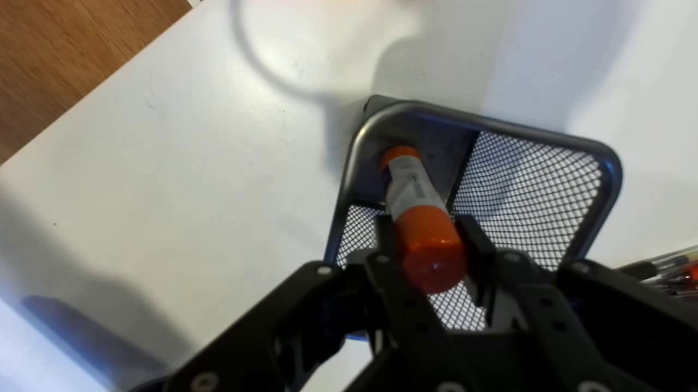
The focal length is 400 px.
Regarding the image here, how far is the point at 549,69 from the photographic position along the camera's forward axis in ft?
0.76

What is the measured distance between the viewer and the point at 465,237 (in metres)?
0.15

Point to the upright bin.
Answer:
(531,185)

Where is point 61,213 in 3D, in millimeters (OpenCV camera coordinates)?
(-182, 9, 252)

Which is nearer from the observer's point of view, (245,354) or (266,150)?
(245,354)

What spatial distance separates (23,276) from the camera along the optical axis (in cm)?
26.9

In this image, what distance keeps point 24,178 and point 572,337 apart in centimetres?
29.2

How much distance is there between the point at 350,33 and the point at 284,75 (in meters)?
0.04

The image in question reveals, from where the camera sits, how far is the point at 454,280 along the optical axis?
0.15m

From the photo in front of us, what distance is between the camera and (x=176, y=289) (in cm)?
28.2

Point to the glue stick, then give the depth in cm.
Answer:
(417,203), 16.4 cm

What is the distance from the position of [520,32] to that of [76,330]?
35.5 cm

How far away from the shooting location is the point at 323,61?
22.2 centimetres

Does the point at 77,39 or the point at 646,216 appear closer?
the point at 646,216

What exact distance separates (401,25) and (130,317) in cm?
26.9

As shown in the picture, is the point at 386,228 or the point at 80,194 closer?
the point at 386,228

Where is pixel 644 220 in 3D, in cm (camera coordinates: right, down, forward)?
(20.3, 1.5, 27.8)

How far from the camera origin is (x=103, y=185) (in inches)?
9.69

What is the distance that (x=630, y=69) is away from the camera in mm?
234
